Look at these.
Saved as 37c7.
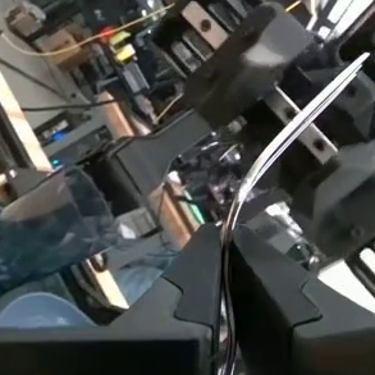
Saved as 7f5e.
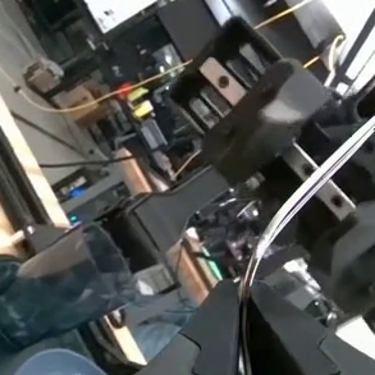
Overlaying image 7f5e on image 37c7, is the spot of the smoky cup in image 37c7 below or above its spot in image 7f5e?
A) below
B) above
B)
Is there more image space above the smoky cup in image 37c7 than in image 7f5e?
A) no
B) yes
A)
